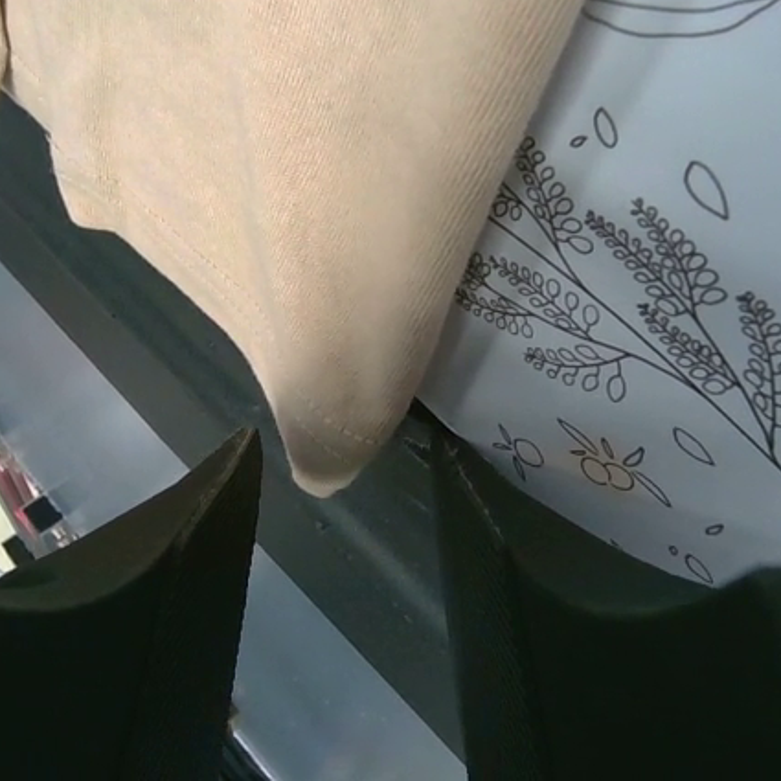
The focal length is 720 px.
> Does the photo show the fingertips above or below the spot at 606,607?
Above
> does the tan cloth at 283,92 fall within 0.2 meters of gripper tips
Yep
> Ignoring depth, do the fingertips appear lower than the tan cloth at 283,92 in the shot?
Yep
